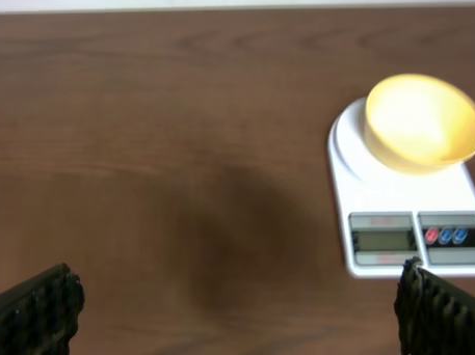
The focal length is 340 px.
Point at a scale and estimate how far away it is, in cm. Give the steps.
Pixel: (412, 215)
Endpoints: (337, 201), (471, 180)
Size in the image = √((471 − 337)² + (201 − 180)²) = 136 px
Real size ≈ 15.6 cm
Depth = focal length × real size / size in the image = 340 × 15.6 / 136 = 39.0 cm
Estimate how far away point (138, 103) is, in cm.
47.4
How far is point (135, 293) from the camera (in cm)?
33.4
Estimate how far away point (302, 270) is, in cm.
34.6
